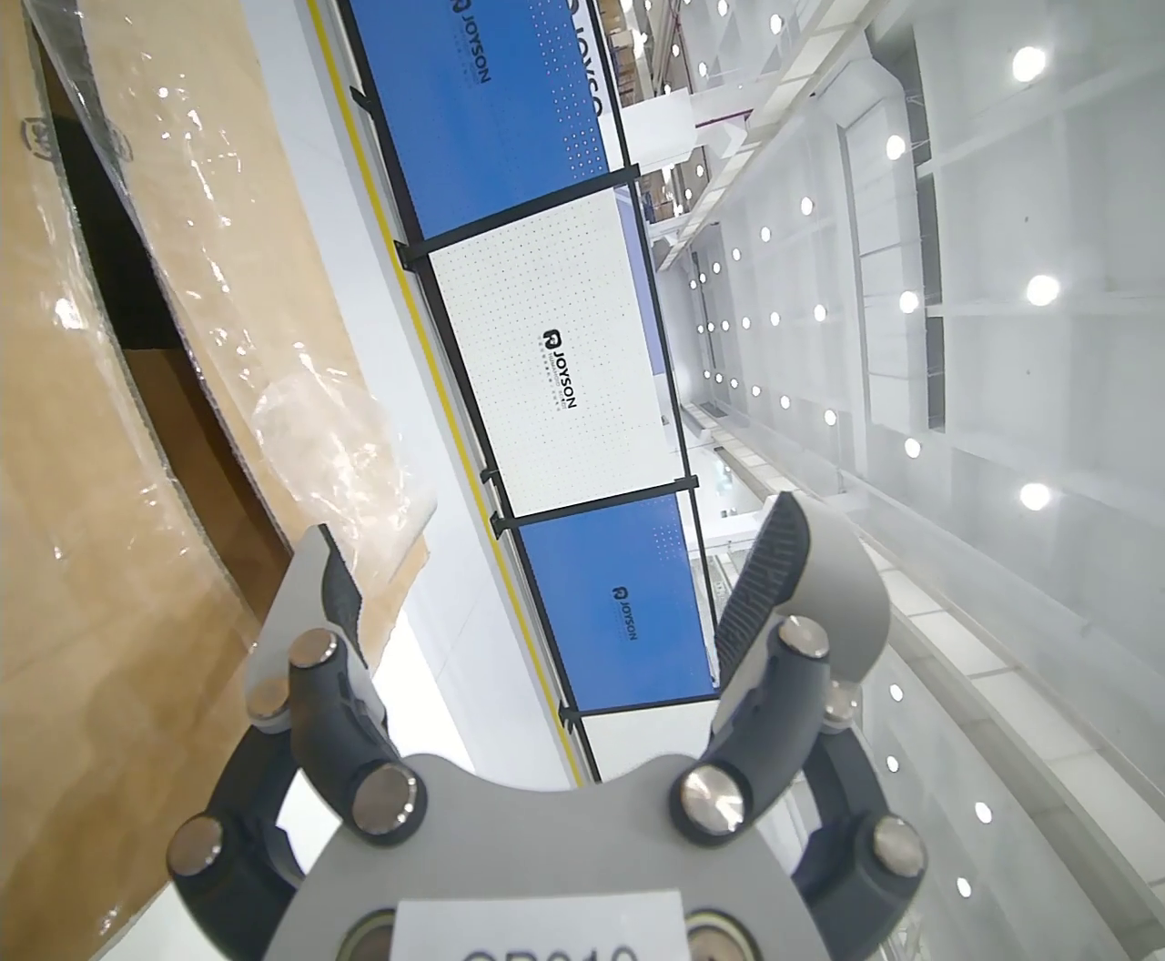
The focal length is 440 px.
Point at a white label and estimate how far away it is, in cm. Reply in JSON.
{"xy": [604, 925], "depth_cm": 4.6}
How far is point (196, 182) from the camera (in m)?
0.13
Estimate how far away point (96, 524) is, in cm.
9.3
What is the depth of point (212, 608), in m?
0.12
